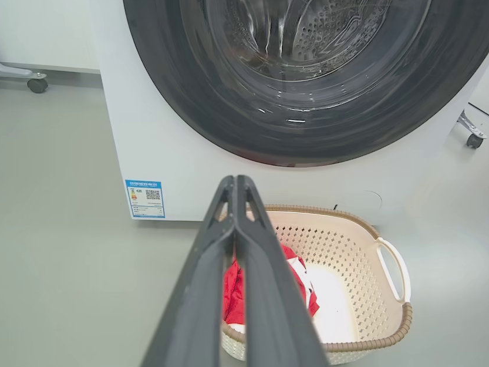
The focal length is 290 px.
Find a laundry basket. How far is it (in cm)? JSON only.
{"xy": [349, 257], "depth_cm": 54.7}
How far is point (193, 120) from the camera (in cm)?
44.0
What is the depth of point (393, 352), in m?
0.48
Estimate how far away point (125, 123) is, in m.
0.48
